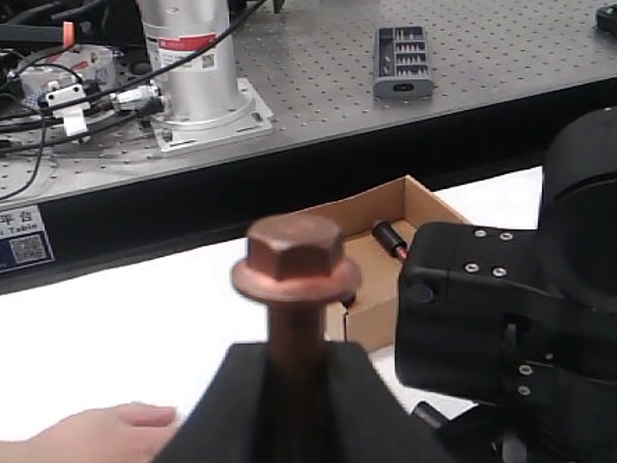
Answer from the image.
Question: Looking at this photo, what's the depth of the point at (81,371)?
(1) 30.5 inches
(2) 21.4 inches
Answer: 2

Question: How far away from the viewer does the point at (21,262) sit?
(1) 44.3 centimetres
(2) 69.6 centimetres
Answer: 2

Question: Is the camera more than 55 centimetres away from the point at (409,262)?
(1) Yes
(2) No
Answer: 2

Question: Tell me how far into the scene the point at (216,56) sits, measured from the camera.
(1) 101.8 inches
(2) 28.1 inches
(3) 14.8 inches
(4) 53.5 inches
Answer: 2

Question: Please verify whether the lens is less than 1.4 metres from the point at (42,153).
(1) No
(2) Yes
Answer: 2

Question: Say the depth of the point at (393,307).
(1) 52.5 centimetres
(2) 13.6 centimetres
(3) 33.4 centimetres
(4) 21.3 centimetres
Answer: 1

